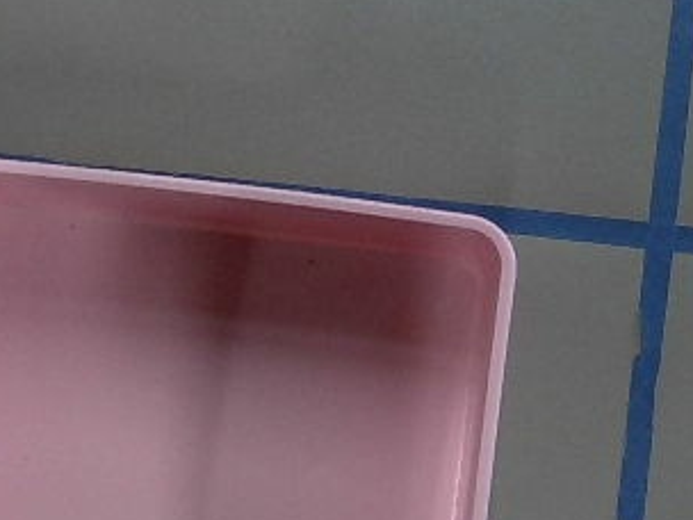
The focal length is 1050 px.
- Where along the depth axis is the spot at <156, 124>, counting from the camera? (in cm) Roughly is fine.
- 43 centimeters
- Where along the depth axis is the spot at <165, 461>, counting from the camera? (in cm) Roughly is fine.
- 42 centimeters
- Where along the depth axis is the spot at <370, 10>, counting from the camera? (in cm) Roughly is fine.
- 41 centimeters
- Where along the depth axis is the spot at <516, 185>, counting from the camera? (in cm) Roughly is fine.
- 40 centimeters
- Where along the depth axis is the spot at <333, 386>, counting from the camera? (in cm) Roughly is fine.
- 41 centimeters
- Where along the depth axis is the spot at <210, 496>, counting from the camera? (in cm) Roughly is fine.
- 42 centimeters
